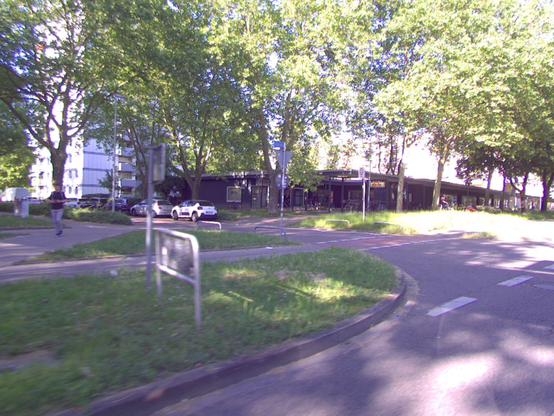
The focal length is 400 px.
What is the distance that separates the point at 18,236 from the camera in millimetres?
12855

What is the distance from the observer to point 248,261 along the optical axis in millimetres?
8833

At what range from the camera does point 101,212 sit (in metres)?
22.2

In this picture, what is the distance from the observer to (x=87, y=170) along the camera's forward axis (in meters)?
67.6

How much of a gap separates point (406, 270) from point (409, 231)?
1180cm

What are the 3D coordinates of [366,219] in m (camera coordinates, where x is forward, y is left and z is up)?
(22.08, -4.79, -0.61)

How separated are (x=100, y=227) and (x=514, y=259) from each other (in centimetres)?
1580

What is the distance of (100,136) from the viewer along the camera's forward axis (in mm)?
42211

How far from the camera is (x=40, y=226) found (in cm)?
1596

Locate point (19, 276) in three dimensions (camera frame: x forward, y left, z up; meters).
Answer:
(6.67, 4.44, -1.14)

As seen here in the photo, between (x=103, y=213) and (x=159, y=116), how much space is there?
2321cm

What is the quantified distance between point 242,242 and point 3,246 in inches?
261

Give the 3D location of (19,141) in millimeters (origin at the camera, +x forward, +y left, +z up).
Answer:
(47462, 31684, 7786)

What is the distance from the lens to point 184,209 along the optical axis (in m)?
27.8

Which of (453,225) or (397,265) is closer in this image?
(397,265)

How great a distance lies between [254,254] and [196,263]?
2.68 m

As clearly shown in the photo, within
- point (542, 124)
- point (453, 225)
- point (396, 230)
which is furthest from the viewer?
point (542, 124)

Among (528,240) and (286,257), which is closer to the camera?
(286,257)

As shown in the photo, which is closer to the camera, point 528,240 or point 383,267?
point 383,267

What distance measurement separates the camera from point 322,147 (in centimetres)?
6645

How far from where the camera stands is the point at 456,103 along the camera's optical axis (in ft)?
108

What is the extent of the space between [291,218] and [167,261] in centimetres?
1967

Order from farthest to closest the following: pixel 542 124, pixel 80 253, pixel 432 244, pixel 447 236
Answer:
1. pixel 542 124
2. pixel 447 236
3. pixel 432 244
4. pixel 80 253
